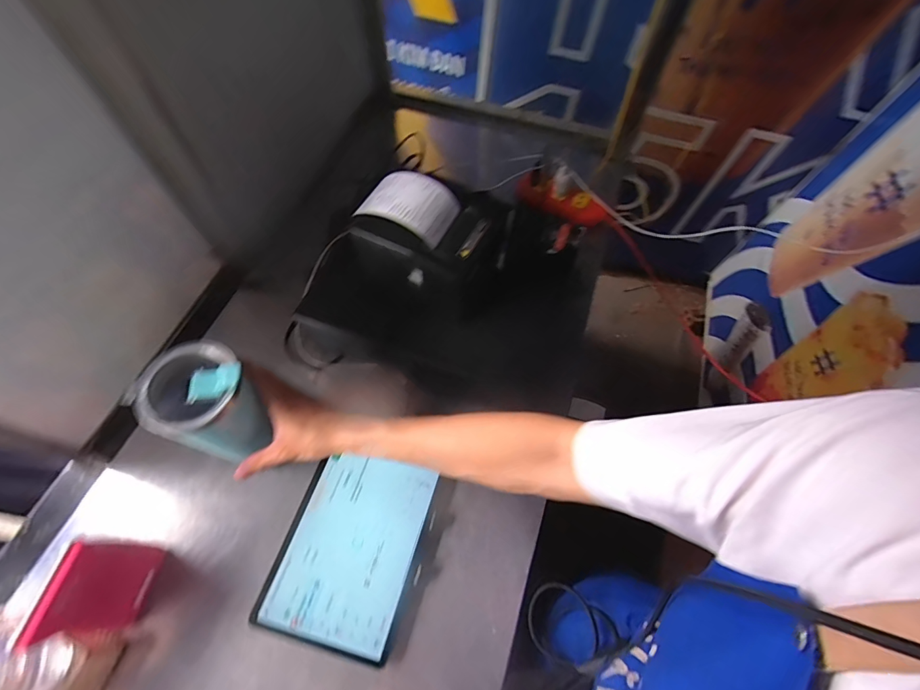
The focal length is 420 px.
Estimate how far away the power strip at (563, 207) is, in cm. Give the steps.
Edge pixels: (519, 181), (607, 219)
True size ≈ 18.7 cm
Size in pixels = sqrt((607 - 519)^2 + (219 - 181)^2) = 96 px
Distance = focal length * true size / size in pixels = 420 * 18.7 / 96 = 81.8 cm
